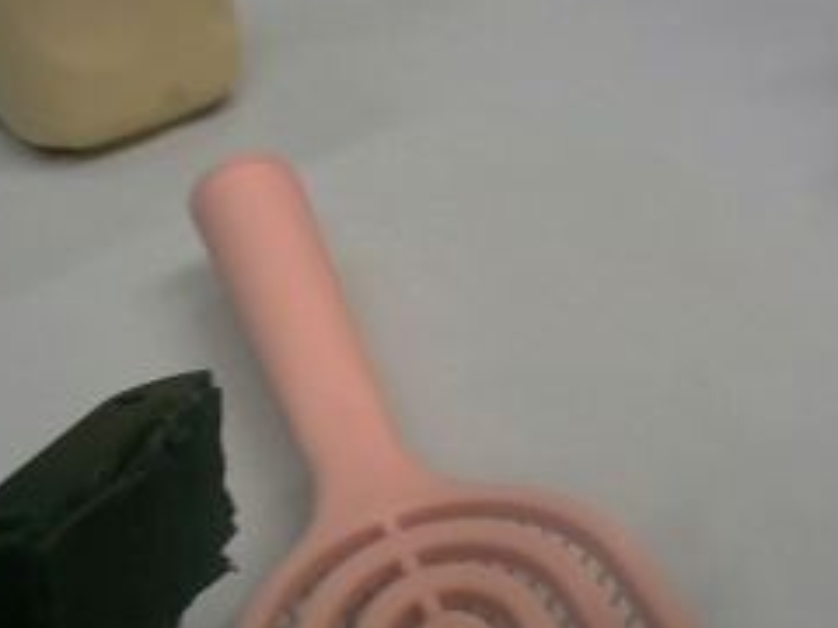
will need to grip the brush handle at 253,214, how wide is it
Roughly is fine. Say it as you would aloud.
twenty-three millimetres

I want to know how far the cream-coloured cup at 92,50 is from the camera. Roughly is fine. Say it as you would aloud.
two hundred thirty-one millimetres

